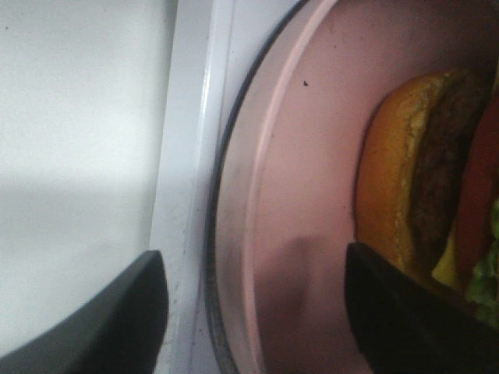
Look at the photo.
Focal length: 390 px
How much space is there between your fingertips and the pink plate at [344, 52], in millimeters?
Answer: 93 mm
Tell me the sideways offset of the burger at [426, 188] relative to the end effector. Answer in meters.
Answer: right by 0.065 m
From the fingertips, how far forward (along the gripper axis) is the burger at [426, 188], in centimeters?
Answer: 2.9 cm
